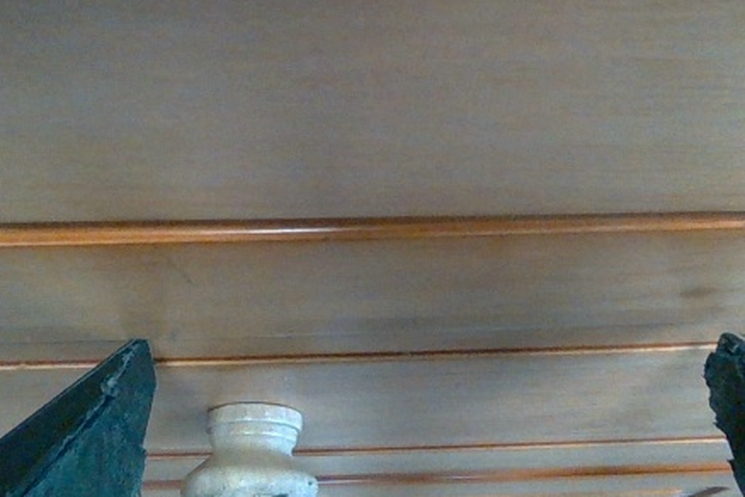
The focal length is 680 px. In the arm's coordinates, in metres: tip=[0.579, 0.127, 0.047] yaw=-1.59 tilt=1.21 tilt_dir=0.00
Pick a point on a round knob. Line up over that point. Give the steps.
Round knob: pixel (252, 463)
Where the gripper would land: (418, 343)
Gap right in the image ≈ -0.028 m
Gap up in the image ≈ -0.010 m
Image right, in the arm's axes = (cos(yaw), sin(yaw)) = (cos(-1.59), sin(-1.59)) = (-0.019, -1.000)
Image up, in the arm's axes = (-sin(yaw), cos(yaw)) = (1.000, -0.019)
Move = gap right · image right + gap up · image up = -0.028 · (-0.019, -1.000) + (-0.010) · (1.000, -0.019) = (-0.009, 0.028) m
Goal = tip + move = (0.579, 0.127) + (-0.009, 0.028) = (0.570, 0.155) m
Length of the move = √((-0.009)² + 0.028²) = 0.029 m
Lined up to begin with (within 0.02 m)? 0.029 ≥ 0.02, so no
